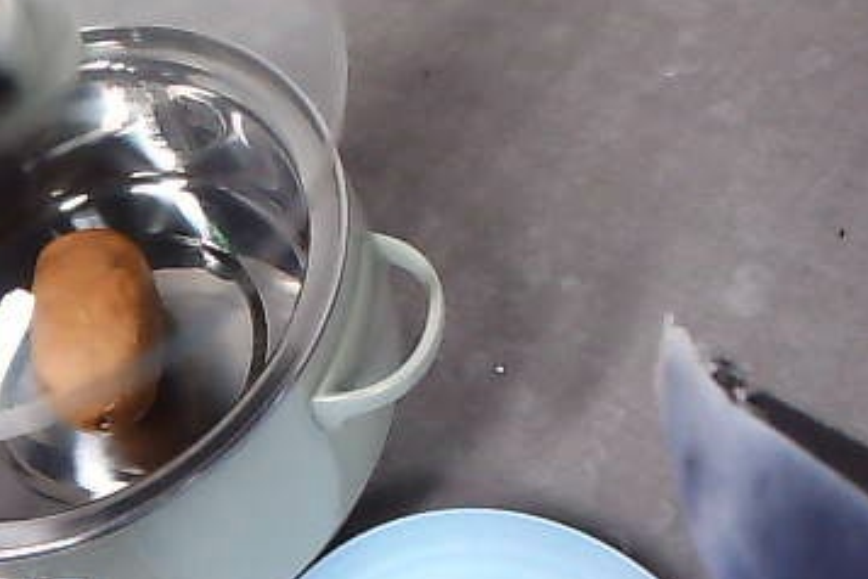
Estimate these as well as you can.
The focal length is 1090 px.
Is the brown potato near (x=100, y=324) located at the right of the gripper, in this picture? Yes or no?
No.
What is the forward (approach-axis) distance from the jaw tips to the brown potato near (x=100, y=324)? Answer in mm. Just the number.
263
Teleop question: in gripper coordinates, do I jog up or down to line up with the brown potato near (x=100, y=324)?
down
